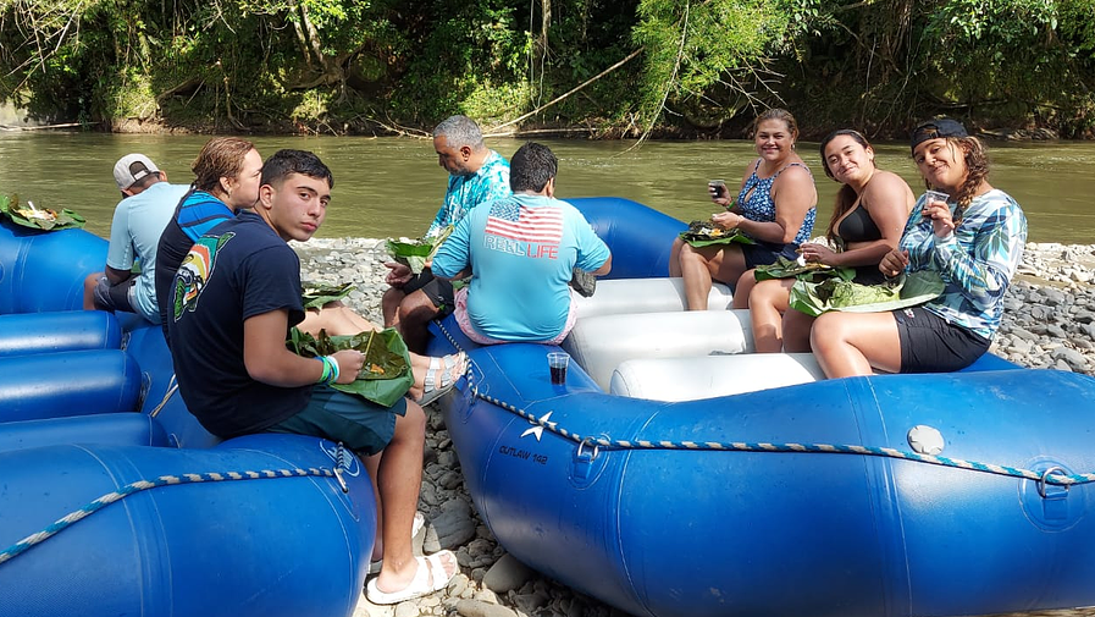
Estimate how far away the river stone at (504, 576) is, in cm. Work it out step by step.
Edges: (520, 561), (492, 591)
Real size ≈ 13.2 cm
Apparent size = sqrt((520 - 492)^2 + (591 - 561)^2) = 41 px
Focal length ≈ 890 px
Distance from the camera = focal length * real size / apparent size = 890 * 13.2 / 41 = 286.5 cm
